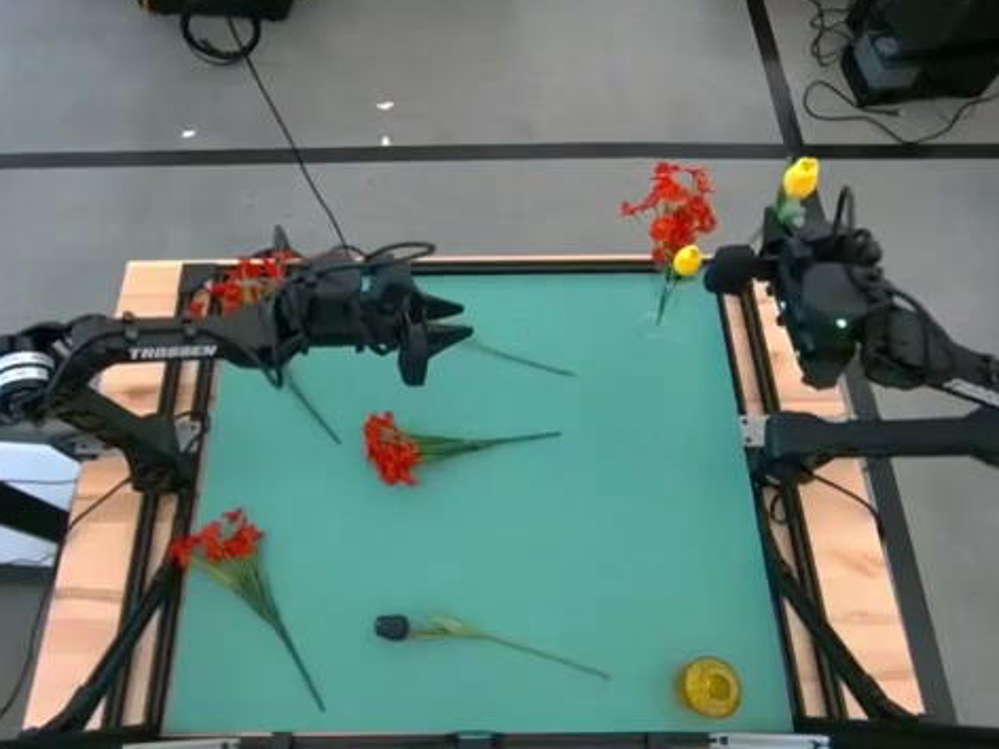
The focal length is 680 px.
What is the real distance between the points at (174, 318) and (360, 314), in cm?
20.5
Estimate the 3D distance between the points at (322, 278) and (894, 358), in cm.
58.5
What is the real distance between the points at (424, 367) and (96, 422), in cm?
39.0
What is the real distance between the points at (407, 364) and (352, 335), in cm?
8.3
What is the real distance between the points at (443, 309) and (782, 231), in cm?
41.4
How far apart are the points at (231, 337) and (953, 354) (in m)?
0.76
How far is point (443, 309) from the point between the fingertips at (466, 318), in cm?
3.5
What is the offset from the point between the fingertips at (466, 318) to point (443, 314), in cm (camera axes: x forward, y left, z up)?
1.7, 3.1, 0.7
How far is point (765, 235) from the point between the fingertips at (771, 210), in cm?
3.7
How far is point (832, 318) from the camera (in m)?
0.62
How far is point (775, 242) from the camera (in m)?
0.74
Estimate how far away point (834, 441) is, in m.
0.88
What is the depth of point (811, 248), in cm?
67.6
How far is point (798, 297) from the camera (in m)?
0.70
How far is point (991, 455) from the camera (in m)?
0.77
